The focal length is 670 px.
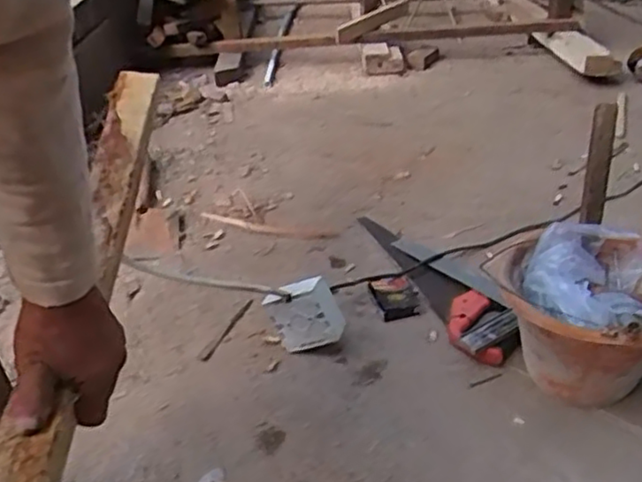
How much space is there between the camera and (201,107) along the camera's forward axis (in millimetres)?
1849

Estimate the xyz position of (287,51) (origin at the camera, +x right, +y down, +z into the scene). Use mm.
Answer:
(-99, -598, 2210)

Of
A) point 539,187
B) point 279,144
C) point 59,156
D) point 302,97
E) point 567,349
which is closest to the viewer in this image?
point 59,156

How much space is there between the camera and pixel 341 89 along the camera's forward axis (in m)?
1.985

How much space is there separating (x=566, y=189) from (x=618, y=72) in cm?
69.8

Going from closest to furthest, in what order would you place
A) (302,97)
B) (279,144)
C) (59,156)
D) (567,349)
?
1. (59,156)
2. (567,349)
3. (279,144)
4. (302,97)

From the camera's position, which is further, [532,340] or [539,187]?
[539,187]

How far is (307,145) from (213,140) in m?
0.226

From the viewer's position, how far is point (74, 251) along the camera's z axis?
527mm

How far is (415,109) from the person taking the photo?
1849 millimetres

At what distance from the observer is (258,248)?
1.262 m

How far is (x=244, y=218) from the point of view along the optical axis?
4.424 feet

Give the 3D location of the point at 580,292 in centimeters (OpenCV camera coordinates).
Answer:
(33.6, 6.6, 83.3)

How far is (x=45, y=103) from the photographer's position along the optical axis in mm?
442

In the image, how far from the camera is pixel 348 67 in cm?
207.9

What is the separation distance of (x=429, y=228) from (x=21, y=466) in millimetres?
915

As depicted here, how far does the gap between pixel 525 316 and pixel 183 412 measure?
47.4cm

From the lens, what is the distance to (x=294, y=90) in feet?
6.455

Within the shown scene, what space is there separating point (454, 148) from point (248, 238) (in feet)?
2.047

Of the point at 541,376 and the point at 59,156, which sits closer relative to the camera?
the point at 59,156

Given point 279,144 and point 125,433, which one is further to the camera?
point 279,144

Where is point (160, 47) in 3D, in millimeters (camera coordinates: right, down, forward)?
(-479, -583, 2155)

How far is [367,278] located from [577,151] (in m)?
0.629
